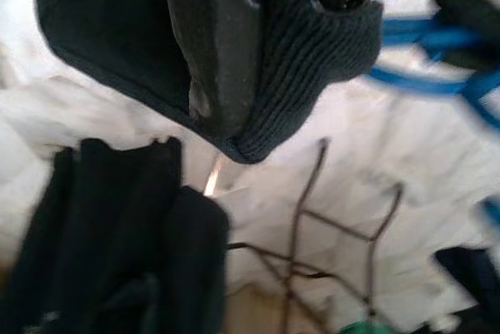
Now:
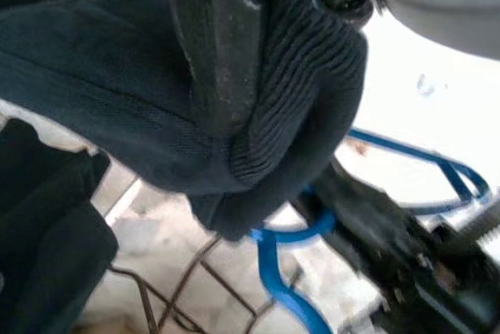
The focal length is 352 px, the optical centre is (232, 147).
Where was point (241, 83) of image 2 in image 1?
on the gripper
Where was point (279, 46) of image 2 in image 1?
on the gripper
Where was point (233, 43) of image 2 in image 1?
on the gripper
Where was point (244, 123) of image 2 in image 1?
on the gripper
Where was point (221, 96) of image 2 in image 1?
on the gripper
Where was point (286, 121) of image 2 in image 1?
on the gripper
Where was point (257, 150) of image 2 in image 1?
on the gripper
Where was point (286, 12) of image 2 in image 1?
on the gripper
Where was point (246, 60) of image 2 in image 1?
on the gripper
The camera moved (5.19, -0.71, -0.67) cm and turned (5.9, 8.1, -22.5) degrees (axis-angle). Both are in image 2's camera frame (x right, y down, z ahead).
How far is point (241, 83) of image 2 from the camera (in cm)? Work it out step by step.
Same point in image 1: it moves with the camera, so can't triangulate
Depth ≈ 6.5 cm
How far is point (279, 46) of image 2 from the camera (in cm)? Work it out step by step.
Same point in image 1: it moves with the camera, so can't triangulate
Depth ≈ 6.0 cm
